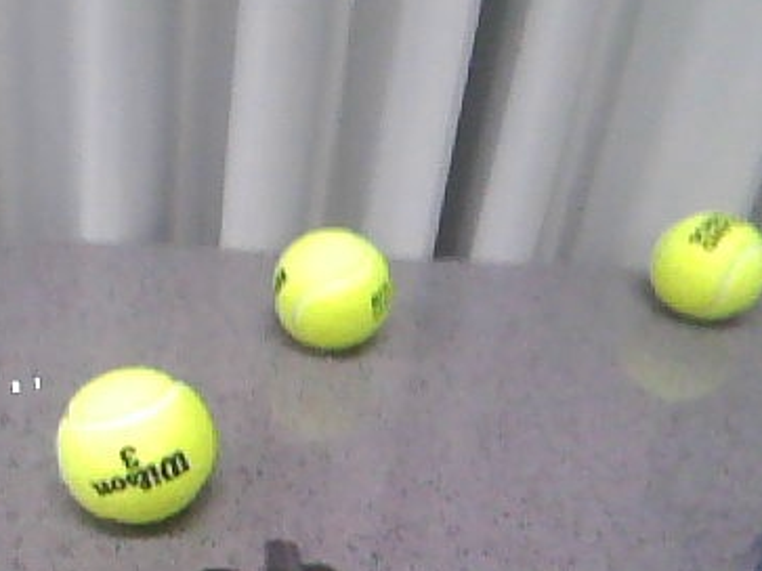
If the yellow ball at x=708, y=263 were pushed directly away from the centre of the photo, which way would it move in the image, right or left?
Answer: Right
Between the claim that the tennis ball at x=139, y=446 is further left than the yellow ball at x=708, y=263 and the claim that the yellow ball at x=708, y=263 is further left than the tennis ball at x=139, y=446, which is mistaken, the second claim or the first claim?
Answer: The second claim
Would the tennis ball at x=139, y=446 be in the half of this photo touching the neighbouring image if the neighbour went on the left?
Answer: Yes
